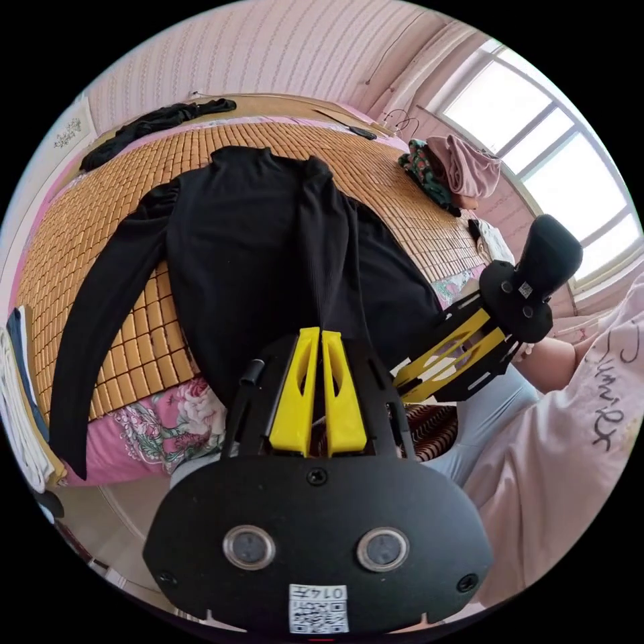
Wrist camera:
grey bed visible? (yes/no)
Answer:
No
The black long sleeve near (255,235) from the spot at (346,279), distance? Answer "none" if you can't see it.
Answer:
~16.4 cm
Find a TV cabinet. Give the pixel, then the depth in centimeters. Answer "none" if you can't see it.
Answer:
none
